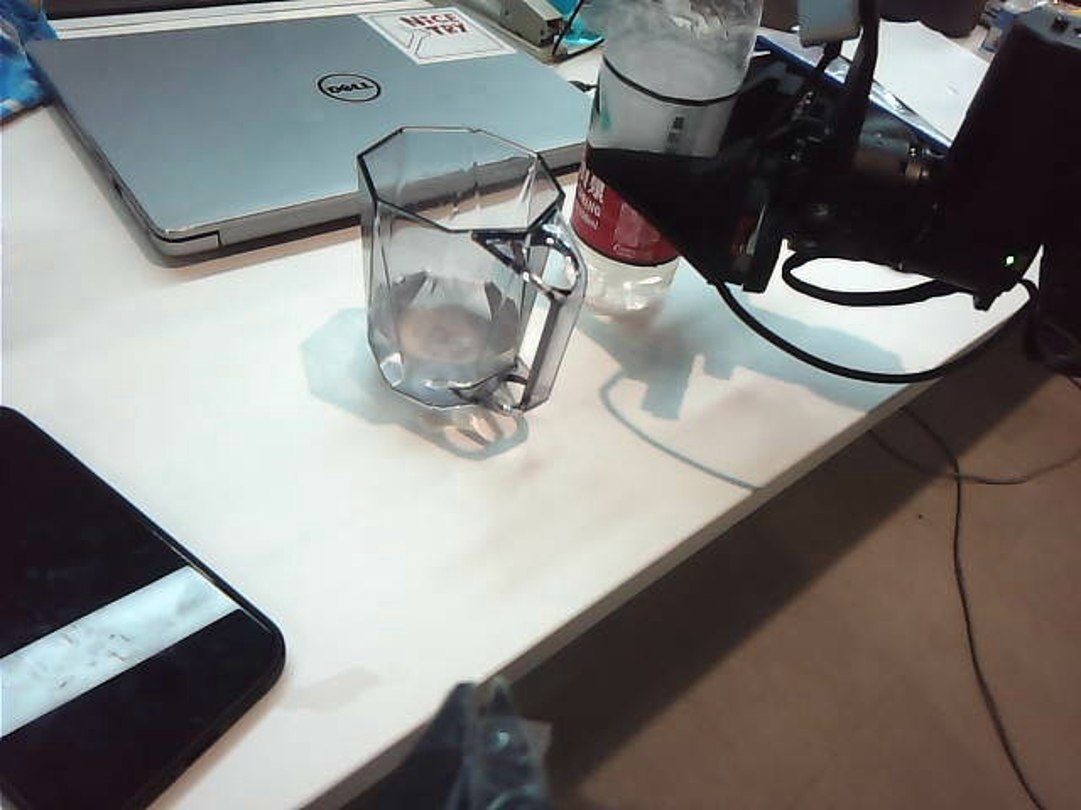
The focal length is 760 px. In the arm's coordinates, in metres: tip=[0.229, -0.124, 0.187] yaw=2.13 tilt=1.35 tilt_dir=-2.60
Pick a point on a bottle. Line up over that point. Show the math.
Bottle: pixel (678, 54)
Going straight down, the gripper lands: below the image
Error right in the image ≈ 0.057 m
Error up in the image ≈ 0.300 m
Image right, in the arm's axes = (cos(yaw), sin(yaw)) = (cos(2.13), sin(2.13)) = (-0.531, 0.848)
Image up, in the arm's axes = (-sin(yaw), cos(yaw)) = (-0.848, -0.531)
Move = error right × image right + error up × image up = 0.057 × (-0.531, 0.848) + 0.300 × (-0.848, -0.531) = (-0.285, -0.111) m
Target = tip + move = (0.229, -0.124) + (-0.285, -0.111) = (-0.056, -0.235) m
Distance to move = √((-0.285)² + (-0.111)²) = 0.306 m
Lined up before moving (within 0.02 m)? 0.306 ≥ 0.02, so no
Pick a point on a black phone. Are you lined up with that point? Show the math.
Black phone: pixel (132, 657)
Going straight down, the gripper lands: below the image
Error right in the image ≈ -0.107 m
Error up in the image ≈ 0.081 m
Image right, in the arm's axes = (cos(yaw), sin(yaw)) = (cos(2.13), sin(2.13)) = (-0.531, 0.848)
Image up, in the arm's axes = (-sin(yaw), cos(yaw)) = (-0.848, -0.531)
Move = error right × image right + error up × image up = -0.107 × (-0.531, 0.848) + 0.081 × (-0.848, -0.531) = (-0.012, -0.134) m
Target = tip + move = (0.229, -0.124) + (-0.012, -0.134) = (0.217, -0.258) m
Distance to move = √((-0.012)² + (-0.134)²) = 0.135 m
Lined up (within 0.02 m)? 0.135 ≥ 0.02, so no
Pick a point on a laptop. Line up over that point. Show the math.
Laptop: pixel (227, 130)
Going straight down, the gripper lands: below the image
Error right in the image ≈ -0.175 m
Error up in the image ≈ 0.391 m
Image right, in the arm's axes = (cos(yaw), sin(yaw)) = (cos(2.13), sin(2.13)) = (-0.531, 0.848)
Image up, in the arm's axes = (-sin(yaw), cos(yaw)) = (-0.848, -0.531)
Move = error right × image right + error up × image up = -0.175 × (-0.531, 0.848) + 0.391 × (-0.848, -0.531) = (-0.239, -0.356) m
Target = tip + move = (0.229, -0.124) + (-0.239, -0.356) = (-0.010, -0.480) m
Distance to move = √((-0.239)² + (-0.356)²) = 0.429 m
Lined up before moving (within 0.02 m)? 0.429 ≥ 0.02, so no
